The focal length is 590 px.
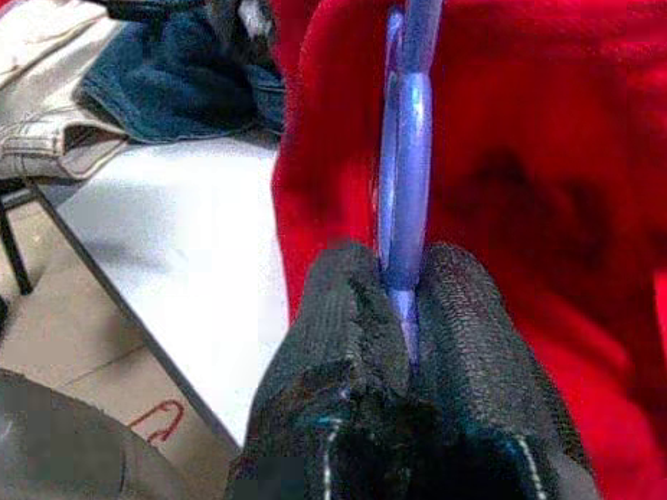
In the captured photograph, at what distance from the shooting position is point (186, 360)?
0.280 metres

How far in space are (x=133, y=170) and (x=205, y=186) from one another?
0.053 meters

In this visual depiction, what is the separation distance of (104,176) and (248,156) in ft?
0.319

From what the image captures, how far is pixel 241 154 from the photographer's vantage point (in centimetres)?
41.4

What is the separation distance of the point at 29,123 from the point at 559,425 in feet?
1.336

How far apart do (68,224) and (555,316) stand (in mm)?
279

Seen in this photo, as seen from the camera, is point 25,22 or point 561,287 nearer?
point 561,287

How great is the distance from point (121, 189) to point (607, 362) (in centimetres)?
30.0

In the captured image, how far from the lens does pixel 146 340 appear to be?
0.296m

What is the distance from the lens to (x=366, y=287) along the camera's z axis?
76mm

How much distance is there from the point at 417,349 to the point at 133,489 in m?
0.441

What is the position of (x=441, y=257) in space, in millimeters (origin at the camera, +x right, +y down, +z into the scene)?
(16, 1, 85)

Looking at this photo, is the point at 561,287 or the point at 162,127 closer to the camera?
the point at 561,287

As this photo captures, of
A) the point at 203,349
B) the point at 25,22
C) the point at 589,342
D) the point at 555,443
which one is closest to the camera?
the point at 555,443

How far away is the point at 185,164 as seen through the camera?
0.400 meters

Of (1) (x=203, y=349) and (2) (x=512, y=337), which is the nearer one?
(2) (x=512, y=337)

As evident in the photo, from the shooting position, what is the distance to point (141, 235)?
34.5 cm

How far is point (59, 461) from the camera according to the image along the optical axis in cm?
38.7

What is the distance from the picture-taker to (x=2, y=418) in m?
0.361

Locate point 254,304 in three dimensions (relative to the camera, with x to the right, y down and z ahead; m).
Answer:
(-0.042, 0.029, 0.309)

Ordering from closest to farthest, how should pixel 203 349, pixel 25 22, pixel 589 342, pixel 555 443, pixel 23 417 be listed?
pixel 555 443 → pixel 589 342 → pixel 203 349 → pixel 23 417 → pixel 25 22

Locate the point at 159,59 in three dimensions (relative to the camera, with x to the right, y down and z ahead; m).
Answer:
(-0.134, -0.145, 0.436)

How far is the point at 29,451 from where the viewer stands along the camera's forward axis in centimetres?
36.9
